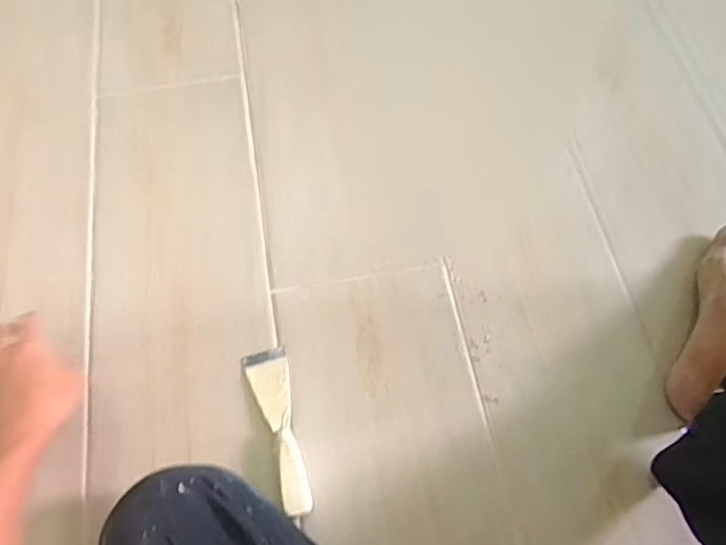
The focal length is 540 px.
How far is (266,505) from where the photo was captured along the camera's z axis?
45.6cm

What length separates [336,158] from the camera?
0.689 m

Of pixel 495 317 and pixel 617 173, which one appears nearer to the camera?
pixel 495 317

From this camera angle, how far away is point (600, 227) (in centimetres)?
64.6

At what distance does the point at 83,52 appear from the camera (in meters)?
0.758

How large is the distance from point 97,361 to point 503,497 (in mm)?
445

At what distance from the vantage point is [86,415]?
558 millimetres

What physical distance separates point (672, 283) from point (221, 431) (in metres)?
0.514

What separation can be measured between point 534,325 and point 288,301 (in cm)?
27.4

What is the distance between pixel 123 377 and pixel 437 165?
44.6 cm

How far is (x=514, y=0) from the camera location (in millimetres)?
847

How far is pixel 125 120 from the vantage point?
2.273 ft

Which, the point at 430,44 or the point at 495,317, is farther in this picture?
the point at 430,44

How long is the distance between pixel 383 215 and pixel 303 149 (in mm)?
145

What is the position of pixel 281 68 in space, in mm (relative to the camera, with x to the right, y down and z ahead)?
(-113, -284, 749)

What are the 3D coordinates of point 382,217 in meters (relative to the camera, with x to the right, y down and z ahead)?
(0.023, -0.067, 0.647)

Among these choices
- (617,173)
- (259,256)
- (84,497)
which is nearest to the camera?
(84,497)

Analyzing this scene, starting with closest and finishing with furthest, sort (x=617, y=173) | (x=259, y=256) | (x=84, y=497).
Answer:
1. (x=84, y=497)
2. (x=259, y=256)
3. (x=617, y=173)

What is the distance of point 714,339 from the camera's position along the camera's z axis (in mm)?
532

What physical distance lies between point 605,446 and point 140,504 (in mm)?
436

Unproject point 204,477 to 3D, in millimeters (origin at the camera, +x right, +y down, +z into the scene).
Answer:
(-127, 165, 433)

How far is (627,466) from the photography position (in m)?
0.537

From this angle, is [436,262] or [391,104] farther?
[391,104]
